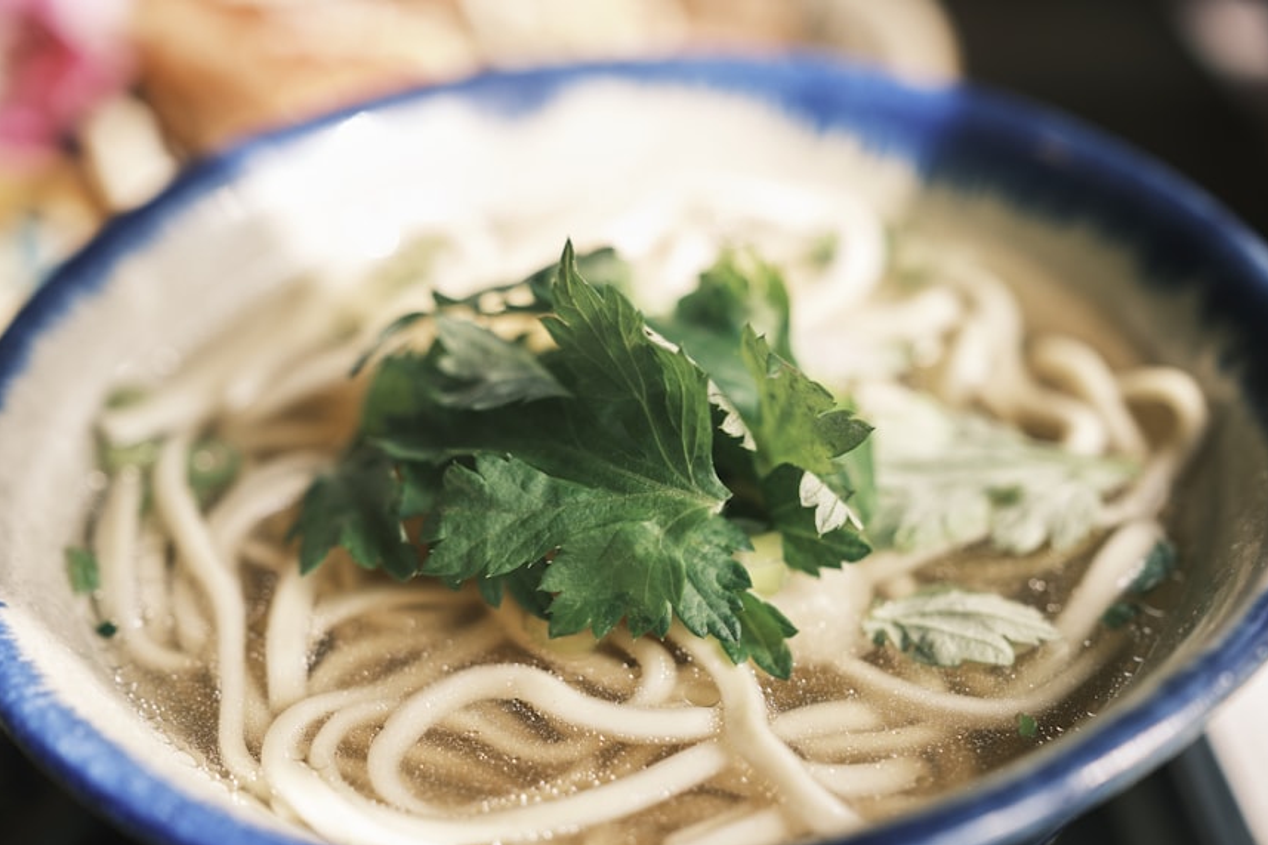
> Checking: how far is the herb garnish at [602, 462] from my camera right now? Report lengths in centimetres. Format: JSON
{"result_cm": 22.1}
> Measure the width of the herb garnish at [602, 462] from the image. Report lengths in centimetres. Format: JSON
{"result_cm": 5.8}
